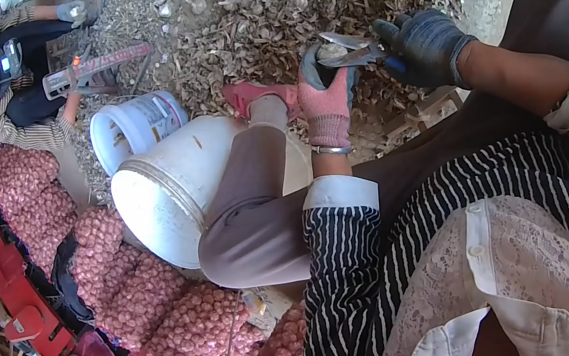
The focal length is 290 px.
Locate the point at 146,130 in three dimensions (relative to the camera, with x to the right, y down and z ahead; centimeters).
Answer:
(-38.8, -11.9, 74.5)

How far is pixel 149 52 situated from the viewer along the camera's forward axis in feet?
2.664

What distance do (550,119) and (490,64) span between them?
0.312 feet

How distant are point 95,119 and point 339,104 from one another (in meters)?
0.768

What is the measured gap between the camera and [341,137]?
0.384 metres

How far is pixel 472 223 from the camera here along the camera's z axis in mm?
231

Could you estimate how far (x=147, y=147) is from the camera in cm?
72.3

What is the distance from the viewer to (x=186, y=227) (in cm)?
84.4

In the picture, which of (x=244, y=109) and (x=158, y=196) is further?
(x=158, y=196)

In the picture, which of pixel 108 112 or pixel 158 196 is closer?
pixel 108 112

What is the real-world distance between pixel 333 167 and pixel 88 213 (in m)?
1.588

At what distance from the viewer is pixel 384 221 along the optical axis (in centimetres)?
40.8

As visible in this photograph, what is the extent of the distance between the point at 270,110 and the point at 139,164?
1.063 ft

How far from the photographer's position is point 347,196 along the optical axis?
38.7cm

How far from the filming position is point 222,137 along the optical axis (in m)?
0.758

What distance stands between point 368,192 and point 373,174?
0.369 feet

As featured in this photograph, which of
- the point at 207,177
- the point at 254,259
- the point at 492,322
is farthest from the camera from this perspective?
the point at 207,177

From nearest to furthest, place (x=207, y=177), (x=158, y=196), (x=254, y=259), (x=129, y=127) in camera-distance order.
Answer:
(x=254, y=259), (x=207, y=177), (x=129, y=127), (x=158, y=196)

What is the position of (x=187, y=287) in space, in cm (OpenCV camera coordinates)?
(-55.6, 62.4, 151.0)

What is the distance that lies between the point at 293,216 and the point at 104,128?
0.702 m

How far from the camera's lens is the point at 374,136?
0.716 m

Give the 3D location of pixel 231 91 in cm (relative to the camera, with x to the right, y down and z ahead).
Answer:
(-14.3, -22.5, 74.0)

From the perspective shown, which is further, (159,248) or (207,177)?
(159,248)
